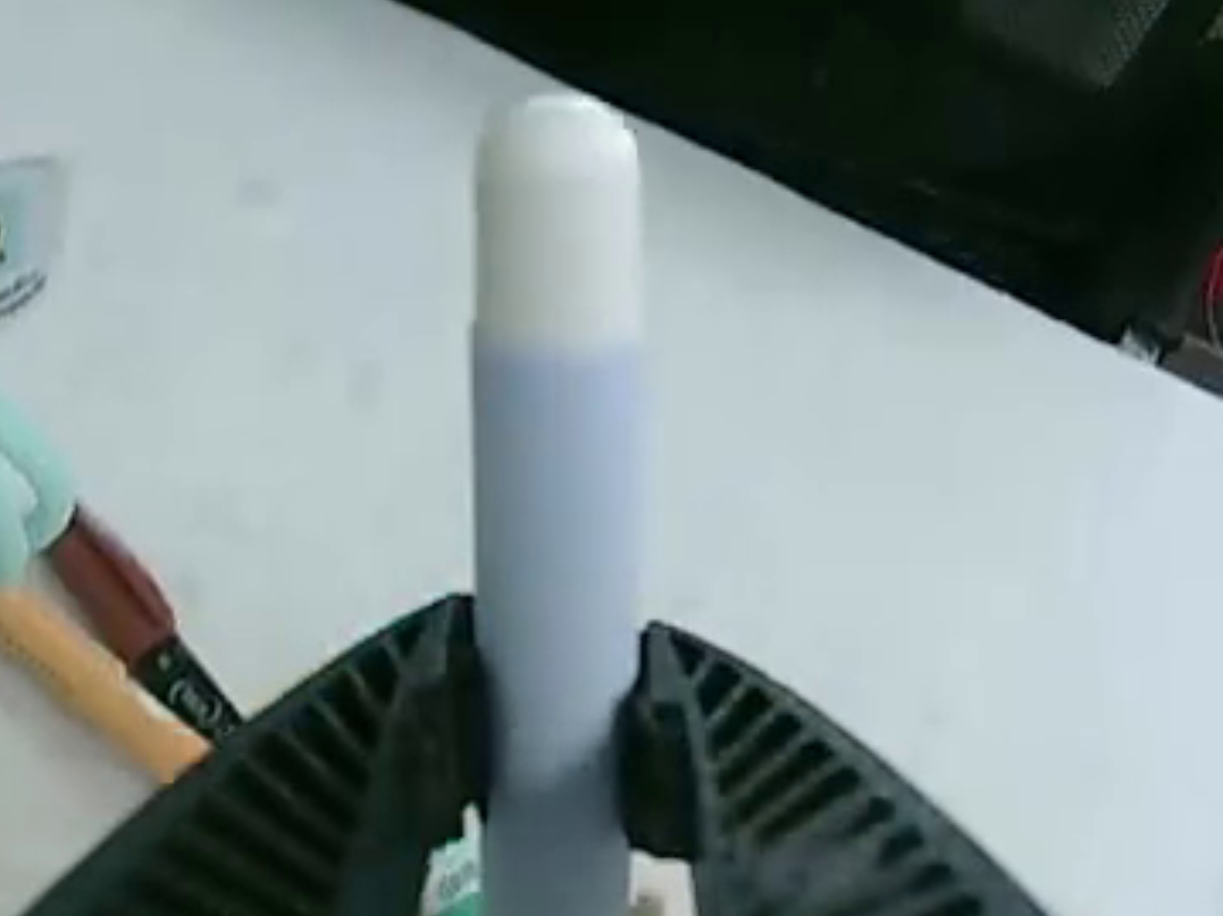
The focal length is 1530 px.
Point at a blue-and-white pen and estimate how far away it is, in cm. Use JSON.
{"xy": [560, 161], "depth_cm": 11.9}
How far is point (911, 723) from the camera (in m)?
0.430
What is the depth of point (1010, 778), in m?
0.432
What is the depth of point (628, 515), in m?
0.130
